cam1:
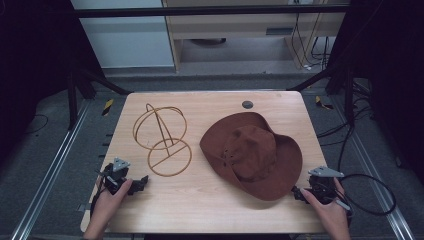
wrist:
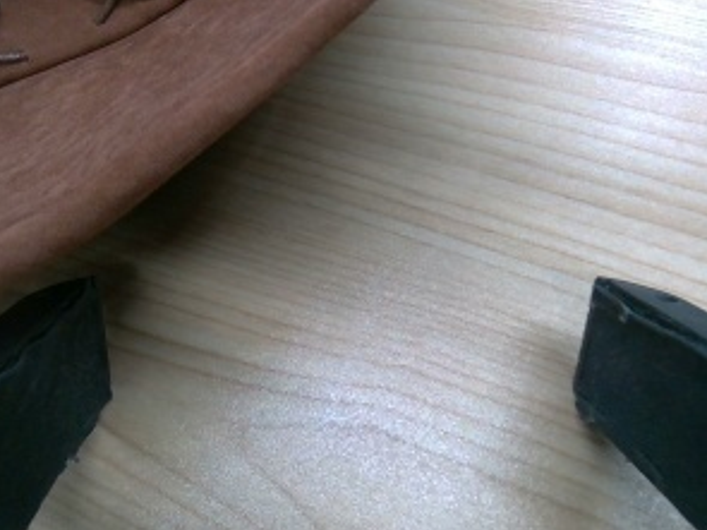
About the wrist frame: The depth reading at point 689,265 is 4.9 inches.
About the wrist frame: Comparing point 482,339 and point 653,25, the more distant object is point 653,25.
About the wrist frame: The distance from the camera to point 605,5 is 6.4 inches.
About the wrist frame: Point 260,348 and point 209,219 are 1.4 inches apart.
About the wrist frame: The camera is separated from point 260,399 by 4.0 inches.
